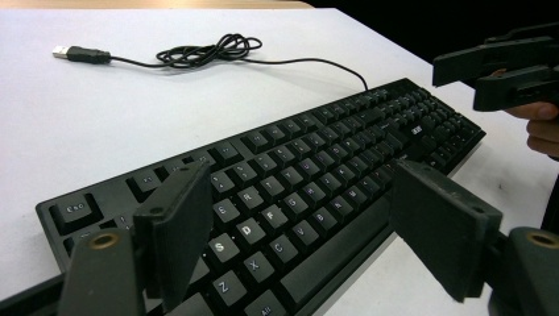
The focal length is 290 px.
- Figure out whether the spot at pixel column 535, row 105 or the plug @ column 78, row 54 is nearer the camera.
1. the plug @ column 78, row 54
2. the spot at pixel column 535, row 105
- 2.
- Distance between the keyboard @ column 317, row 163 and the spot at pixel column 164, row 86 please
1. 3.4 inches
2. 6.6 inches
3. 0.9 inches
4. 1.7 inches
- 2.
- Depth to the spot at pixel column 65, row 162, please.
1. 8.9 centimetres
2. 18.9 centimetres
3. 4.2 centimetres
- 2.
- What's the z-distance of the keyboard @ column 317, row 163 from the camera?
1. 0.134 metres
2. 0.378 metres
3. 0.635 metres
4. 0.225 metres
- 4.
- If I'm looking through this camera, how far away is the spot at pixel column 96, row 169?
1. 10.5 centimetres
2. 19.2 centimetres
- 2.
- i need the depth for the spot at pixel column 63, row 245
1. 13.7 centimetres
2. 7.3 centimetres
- 1.
